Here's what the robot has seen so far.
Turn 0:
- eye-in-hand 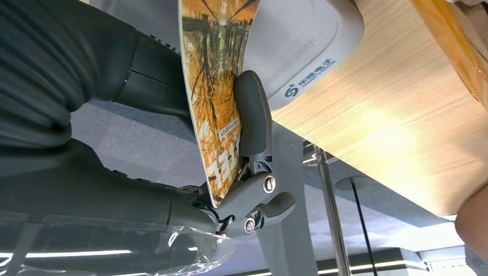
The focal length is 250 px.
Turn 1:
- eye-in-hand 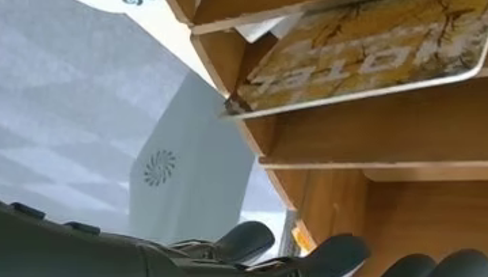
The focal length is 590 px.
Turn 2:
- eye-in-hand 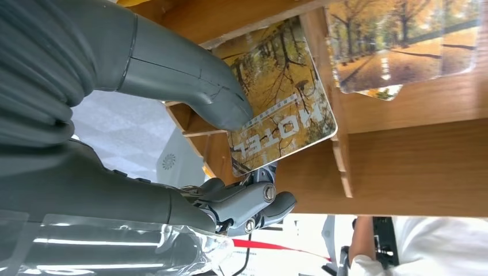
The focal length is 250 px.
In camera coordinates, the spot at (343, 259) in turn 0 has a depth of 51.2 inches.
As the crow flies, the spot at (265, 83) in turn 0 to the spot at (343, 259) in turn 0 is 56.5 inches.
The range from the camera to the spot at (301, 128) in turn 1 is 7.0 inches.
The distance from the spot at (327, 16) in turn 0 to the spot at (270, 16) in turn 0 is 1.0 inches.
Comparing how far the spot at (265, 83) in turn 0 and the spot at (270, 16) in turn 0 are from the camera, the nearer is the spot at (270, 16) in turn 0.
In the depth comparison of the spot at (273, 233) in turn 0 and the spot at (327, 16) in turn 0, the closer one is the spot at (327, 16) in turn 0.
